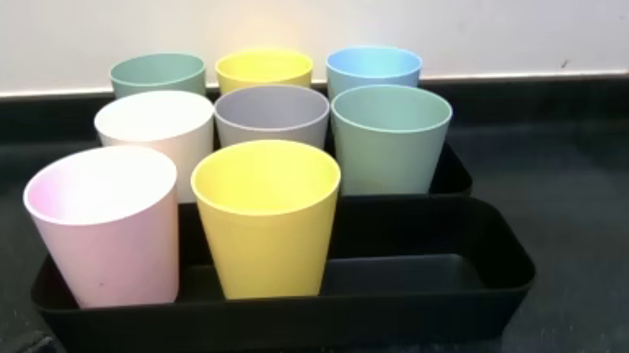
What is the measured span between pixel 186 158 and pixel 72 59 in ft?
0.707

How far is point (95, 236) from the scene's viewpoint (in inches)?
9.22

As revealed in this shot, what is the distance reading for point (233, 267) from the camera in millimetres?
261

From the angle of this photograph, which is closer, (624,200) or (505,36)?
(624,200)

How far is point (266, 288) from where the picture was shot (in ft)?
0.873

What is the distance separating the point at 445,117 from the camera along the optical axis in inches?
13.63

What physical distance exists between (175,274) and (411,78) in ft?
0.779

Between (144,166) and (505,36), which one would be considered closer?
(144,166)

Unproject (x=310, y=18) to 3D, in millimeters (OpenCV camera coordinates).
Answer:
(-4, -138, 474)

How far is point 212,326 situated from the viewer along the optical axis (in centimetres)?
26.6

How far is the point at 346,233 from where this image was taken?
0.342m

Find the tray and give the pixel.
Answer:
[426, 291]

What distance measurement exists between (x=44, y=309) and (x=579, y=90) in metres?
0.493

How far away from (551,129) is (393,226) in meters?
0.273

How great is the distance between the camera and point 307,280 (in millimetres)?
275

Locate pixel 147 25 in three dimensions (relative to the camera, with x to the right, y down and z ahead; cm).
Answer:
(-14.6, -13.2, 46.2)

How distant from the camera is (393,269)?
1.131 ft

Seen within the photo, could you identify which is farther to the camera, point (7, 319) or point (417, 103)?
point (417, 103)
